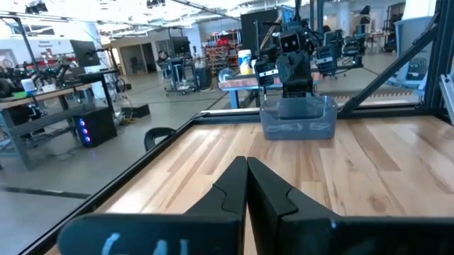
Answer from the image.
width across the grey bin at (289, 121)	19 centimetres
